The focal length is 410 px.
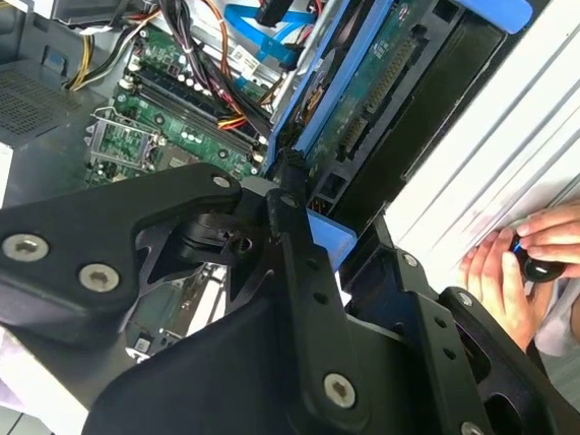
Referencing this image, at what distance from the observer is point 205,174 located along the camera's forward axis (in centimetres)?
11.0

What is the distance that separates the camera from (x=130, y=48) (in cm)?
39.8

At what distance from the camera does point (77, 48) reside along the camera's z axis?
406 mm

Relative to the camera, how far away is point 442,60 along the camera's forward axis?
0.344 feet

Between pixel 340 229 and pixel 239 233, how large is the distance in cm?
3.2

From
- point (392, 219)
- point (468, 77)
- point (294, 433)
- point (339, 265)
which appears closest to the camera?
point (294, 433)

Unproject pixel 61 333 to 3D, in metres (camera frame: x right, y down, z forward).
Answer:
(-0.035, 0.018, 0.062)

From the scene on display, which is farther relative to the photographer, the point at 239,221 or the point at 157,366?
the point at 239,221

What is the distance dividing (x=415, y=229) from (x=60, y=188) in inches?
15.89

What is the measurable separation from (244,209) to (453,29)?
7.3 centimetres

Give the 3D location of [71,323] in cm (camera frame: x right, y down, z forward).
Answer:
(-3.3, 1.6, 6.1)

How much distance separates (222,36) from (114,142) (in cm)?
17.5

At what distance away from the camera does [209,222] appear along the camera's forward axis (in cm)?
10.6

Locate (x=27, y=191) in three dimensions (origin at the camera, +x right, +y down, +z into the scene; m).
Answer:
(-0.236, -0.023, 0.365)

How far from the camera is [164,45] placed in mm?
391

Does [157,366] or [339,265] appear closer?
[157,366]

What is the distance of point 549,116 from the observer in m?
0.406

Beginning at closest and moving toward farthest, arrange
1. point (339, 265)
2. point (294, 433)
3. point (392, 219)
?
point (294, 433), point (339, 265), point (392, 219)

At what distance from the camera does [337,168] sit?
4.88 inches

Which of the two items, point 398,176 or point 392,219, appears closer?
point 398,176

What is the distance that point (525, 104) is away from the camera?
40.3 centimetres

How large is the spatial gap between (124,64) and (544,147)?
0.450 metres

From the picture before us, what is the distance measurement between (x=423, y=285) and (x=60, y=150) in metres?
0.378
